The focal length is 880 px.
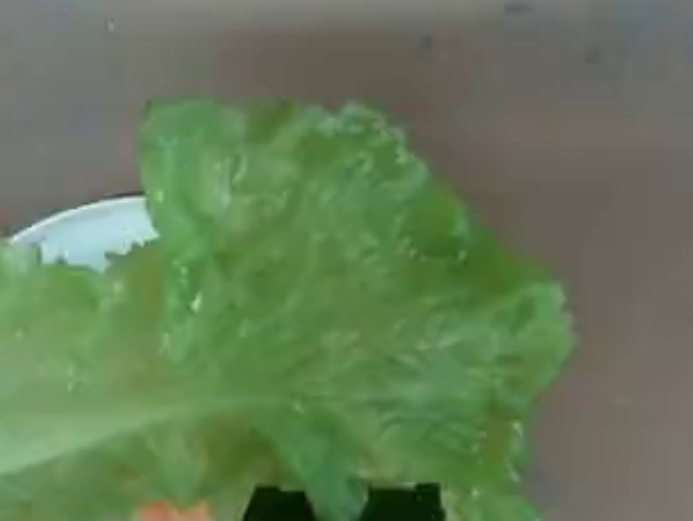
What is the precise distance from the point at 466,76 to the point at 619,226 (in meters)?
0.080

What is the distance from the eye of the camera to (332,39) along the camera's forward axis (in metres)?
0.298

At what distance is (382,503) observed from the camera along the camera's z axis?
0.131 m

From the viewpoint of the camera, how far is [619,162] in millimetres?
312

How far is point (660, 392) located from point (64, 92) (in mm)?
249

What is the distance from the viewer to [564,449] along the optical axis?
350mm

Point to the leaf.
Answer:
(214, 346)

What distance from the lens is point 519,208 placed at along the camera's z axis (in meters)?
0.318

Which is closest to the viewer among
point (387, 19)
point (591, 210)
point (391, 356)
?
point (391, 356)

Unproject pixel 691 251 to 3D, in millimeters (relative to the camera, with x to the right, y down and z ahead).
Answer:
(130, -3, 323)

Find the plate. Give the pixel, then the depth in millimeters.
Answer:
[85,235], 308 millimeters

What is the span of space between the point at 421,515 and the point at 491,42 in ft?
0.682

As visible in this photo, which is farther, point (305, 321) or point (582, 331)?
point (582, 331)

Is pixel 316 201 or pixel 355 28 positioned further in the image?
pixel 355 28

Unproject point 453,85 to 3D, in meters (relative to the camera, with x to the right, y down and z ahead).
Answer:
(0.037, -0.061, 0.303)

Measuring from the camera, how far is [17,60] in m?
0.300

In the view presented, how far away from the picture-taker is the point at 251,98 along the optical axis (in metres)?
0.304

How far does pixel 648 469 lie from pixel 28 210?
0.854 feet

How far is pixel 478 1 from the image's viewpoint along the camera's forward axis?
11.58 inches
